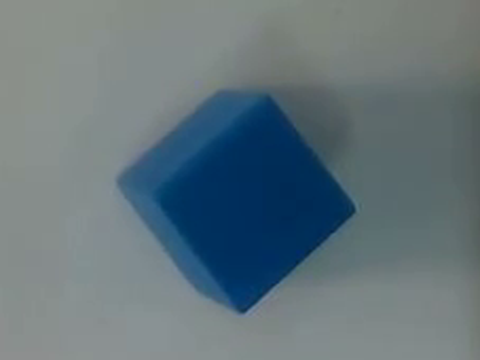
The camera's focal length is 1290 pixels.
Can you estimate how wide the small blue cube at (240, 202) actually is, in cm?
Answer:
3.5
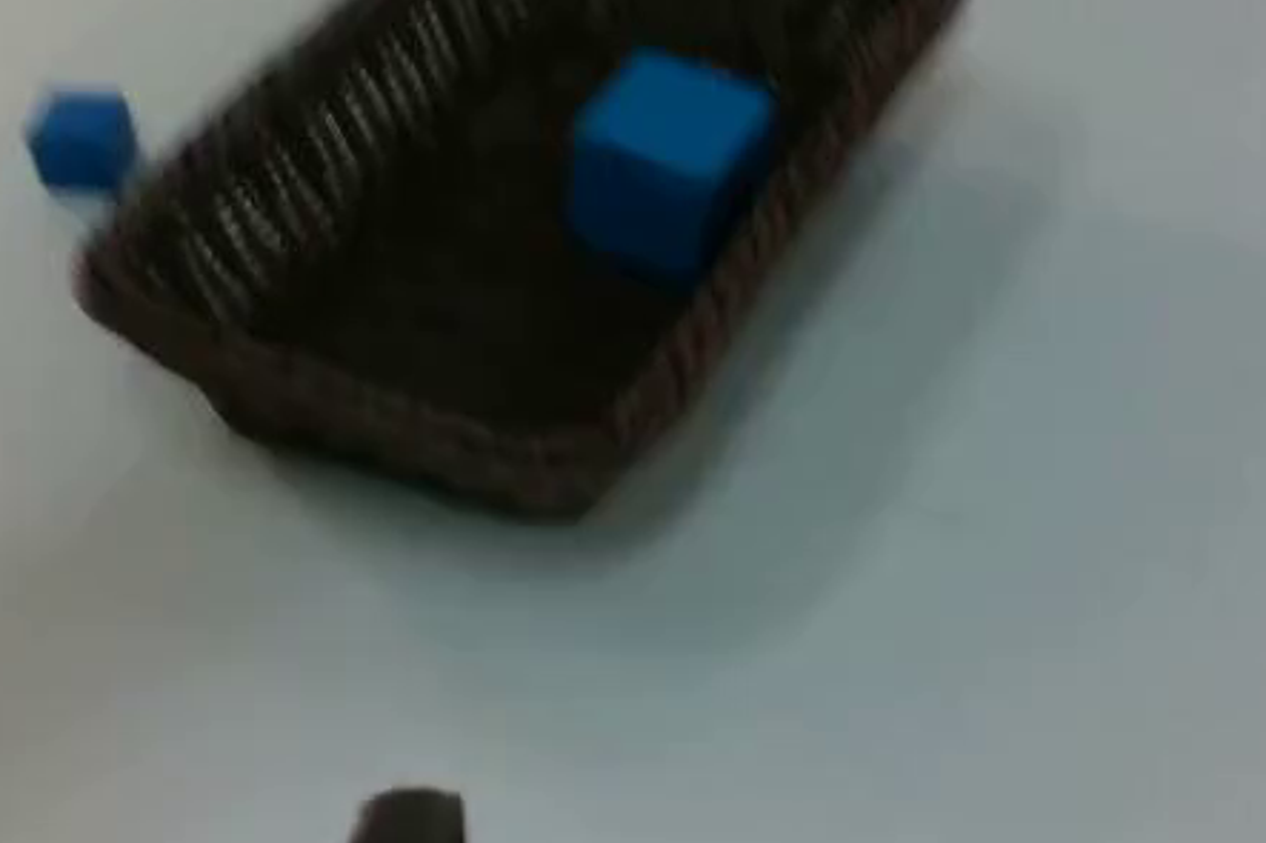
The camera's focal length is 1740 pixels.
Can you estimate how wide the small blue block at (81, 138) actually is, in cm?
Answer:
3.8
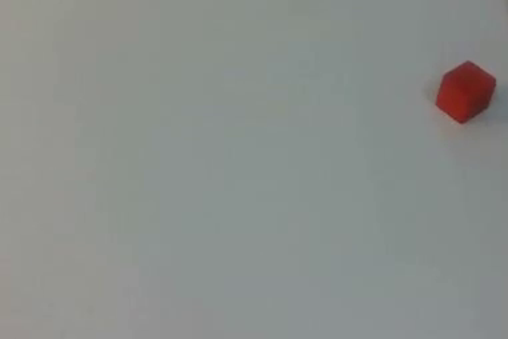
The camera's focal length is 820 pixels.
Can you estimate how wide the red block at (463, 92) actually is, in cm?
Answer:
4.1
